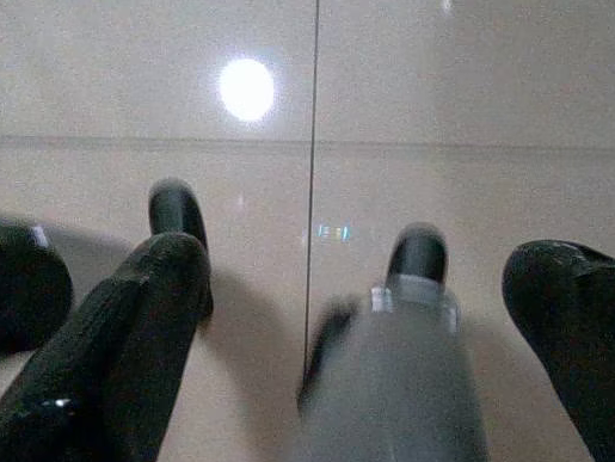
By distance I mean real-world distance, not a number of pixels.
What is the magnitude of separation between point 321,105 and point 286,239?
6.89 inches

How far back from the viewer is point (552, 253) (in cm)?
9.0

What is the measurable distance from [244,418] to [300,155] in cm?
34.7

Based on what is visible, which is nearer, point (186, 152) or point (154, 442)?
point (154, 442)

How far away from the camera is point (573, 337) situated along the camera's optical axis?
0.079 meters

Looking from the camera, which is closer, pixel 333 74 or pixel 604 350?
pixel 604 350

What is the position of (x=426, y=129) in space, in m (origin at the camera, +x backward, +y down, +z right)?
(-0.593, -0.124, 0.147)

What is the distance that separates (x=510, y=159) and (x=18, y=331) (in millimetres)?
526

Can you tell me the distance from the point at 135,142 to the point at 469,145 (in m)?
0.426

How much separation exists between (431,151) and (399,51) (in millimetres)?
127

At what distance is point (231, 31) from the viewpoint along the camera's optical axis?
62.4 centimetres

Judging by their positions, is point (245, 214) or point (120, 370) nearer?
point (120, 370)

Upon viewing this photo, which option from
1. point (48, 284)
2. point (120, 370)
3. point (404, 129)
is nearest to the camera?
point (120, 370)

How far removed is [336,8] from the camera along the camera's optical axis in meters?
0.604

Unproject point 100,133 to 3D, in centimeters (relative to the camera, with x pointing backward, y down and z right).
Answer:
(-65.7, -13.0, -27.4)

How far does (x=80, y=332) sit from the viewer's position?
6.6 centimetres

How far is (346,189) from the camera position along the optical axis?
61.4 cm

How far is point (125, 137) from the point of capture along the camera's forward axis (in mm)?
656

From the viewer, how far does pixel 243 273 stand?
0.634 metres

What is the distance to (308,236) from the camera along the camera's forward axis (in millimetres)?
627

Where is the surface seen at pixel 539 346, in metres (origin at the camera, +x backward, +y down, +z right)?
(-0.092, 0.022, 0.044)

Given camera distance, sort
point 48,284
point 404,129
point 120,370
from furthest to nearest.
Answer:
point 404,129 → point 48,284 → point 120,370

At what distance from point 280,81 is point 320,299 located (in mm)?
282
